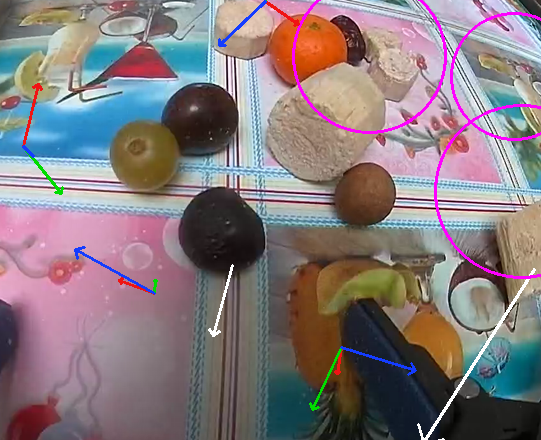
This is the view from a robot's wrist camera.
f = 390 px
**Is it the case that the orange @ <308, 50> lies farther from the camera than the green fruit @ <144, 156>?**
yes

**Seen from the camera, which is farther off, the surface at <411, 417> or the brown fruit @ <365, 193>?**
brown fruit @ <365, 193>

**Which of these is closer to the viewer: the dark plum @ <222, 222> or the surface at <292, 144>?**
dark plum @ <222, 222>

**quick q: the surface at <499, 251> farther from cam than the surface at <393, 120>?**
no

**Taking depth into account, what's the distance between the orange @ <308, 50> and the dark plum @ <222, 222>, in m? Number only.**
0.088

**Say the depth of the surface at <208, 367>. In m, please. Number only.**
0.107

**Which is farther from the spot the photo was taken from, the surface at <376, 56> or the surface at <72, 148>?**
surface at <376, 56>

